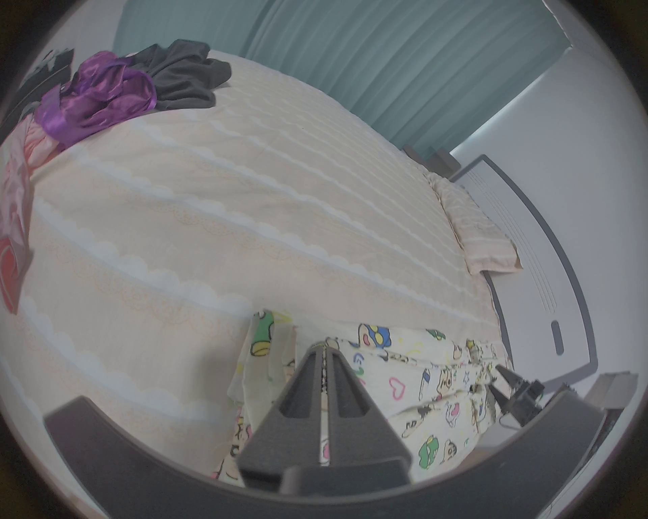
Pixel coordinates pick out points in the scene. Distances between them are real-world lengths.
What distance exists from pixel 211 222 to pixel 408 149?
169.6cm

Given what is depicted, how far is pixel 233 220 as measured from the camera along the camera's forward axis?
0.150 m

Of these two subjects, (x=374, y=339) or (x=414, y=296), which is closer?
(x=374, y=339)

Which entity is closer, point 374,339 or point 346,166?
point 374,339

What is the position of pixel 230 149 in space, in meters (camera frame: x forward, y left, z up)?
(0.191, 0.124, 0.147)

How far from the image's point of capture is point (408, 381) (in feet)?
0.434

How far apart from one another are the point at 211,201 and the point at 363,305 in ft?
0.626

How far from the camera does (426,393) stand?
142mm

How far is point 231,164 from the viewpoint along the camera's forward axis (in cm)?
18.1

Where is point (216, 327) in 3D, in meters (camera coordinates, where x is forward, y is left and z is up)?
(0.106, 0.075, -0.048)

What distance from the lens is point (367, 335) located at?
15.4 cm

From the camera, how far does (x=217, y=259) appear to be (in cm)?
12.7

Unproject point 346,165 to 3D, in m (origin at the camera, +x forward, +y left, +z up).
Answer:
(0.347, -0.051, 0.203)

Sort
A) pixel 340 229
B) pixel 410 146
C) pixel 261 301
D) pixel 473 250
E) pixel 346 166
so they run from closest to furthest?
pixel 261 301 < pixel 340 229 < pixel 346 166 < pixel 473 250 < pixel 410 146

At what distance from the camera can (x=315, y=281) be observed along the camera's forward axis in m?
0.168

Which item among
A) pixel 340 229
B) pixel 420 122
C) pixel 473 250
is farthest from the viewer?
pixel 420 122

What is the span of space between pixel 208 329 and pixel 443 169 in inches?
67.04

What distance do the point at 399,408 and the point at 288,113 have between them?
1.854 feet

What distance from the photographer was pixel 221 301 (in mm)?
116

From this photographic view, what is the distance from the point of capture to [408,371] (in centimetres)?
13.8

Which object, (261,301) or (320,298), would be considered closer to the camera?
(261,301)

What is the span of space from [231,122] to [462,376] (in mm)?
545

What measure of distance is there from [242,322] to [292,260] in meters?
0.073
